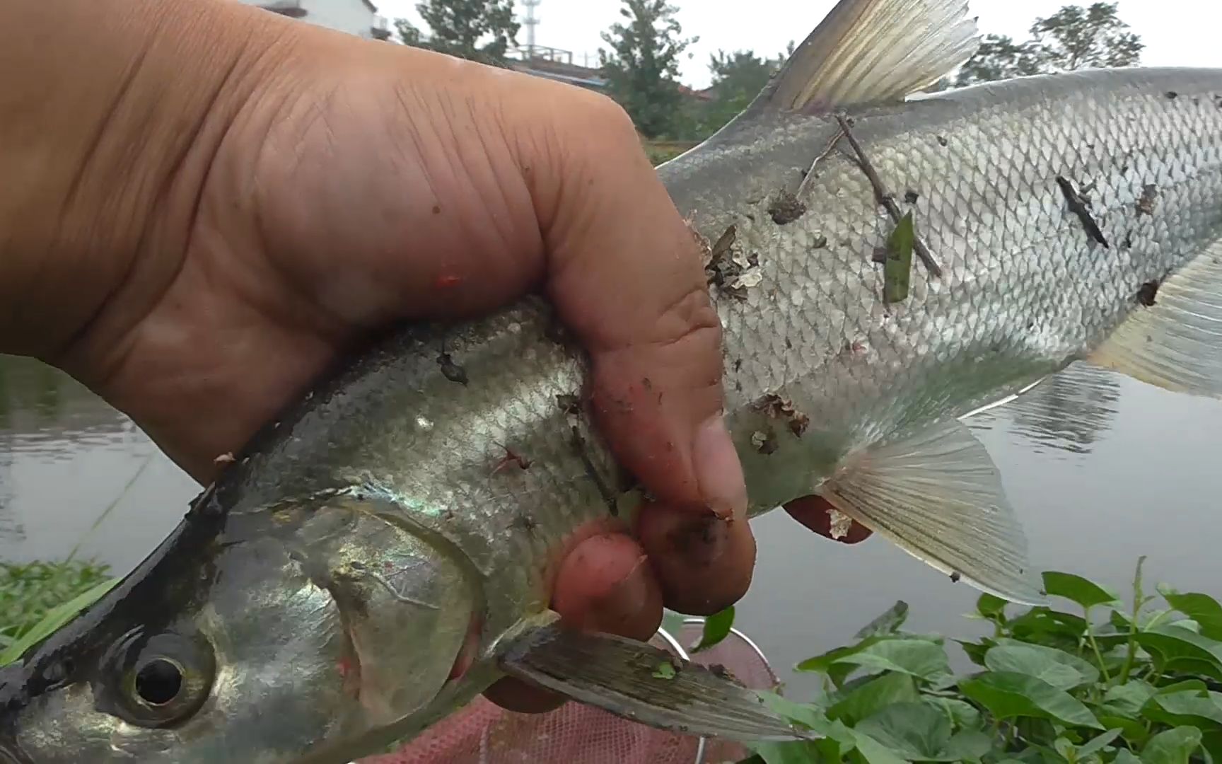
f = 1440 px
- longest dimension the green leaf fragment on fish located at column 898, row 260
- around 16 mm
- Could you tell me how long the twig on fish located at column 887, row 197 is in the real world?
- around 33 mm
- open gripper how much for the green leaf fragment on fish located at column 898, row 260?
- around 4 mm
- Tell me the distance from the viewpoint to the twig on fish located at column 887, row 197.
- around 251 mm
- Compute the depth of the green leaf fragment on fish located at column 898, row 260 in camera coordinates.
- around 249 mm
